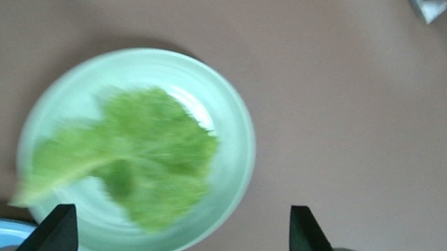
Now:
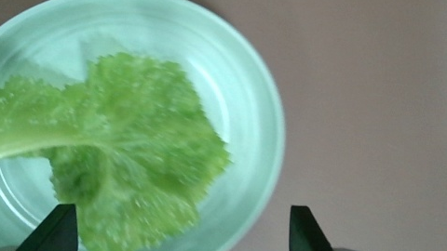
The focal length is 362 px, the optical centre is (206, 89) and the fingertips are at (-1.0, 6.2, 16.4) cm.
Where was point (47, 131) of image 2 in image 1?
[89, 157]
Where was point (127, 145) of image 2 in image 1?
[142, 152]
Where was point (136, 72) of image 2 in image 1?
[134, 103]
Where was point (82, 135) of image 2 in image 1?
[111, 153]
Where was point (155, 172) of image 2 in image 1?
[167, 164]
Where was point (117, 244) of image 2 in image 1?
[158, 219]
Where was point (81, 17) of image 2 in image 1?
[87, 80]
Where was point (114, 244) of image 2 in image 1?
[155, 220]
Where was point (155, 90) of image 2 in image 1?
[150, 110]
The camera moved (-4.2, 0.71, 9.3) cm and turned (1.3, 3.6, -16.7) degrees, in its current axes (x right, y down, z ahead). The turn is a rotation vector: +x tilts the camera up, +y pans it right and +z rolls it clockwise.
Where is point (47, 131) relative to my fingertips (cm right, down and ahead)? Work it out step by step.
Same point in image 1: (89, 157)
Lens distortion: small
Corrected for the turn = (89, 157) rotated by (-1.3, -3.6, 16.7) degrees = (47, 126)
Parallax in y = 126 − 131 = -5 px, too small to triangulate
Depth by eye ≈ 19.7 cm
Right of the camera = (x − centre x) × depth / focal length = (47 − 206) × 19.7 / 362 = -8.7 cm
Down from the camera = (y − centre y) × depth / focal length = (131 − 89) × 19.7 / 362 = 2.3 cm
Offset = (right, down, depth) − fingertips = (-8.7, 2.3, 19.7) − (-1.0, 6.2, 16.4) = (-7.7, -3.9, 3.3) cm
Would closing now pinch that exact spot? no
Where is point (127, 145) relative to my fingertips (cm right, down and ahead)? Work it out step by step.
Same point in image 1: (142, 152)
Lens distortion: small
Corrected for the turn = (142, 152) rotated by (-1.3, -3.6, 16.7) degrees = (101, 137)
Parallax in x = 101 − 127 = -26 px
Pixels from centre = 101 − 206 = -105 px
Depth = (focal length × move right − pixels from centre × move ahead) / parallax = (362 × (-4.2) − (-105) × 9.3) / (-26) = (-1520.4 − (-976.5)) / (-26) = -543.9 / (-26) = 20.9 cm
Right of the camera = (x − centre x) × depth / focal length = (127 − 206) × 20.9 / 362 = -4.6 cm
Down from the camera = (y − centre y) × depth / focal length = (145 − 89) × 20.9 / 362 = 3.2 cm
Offset = (right, down, depth) − fingertips = (-4.6, 3.2, 20.9) − (-1.0, 6.2, 16.4) = (-3.6, -3.0, 4.5) cm
Would closing now pinch that exact spot? no
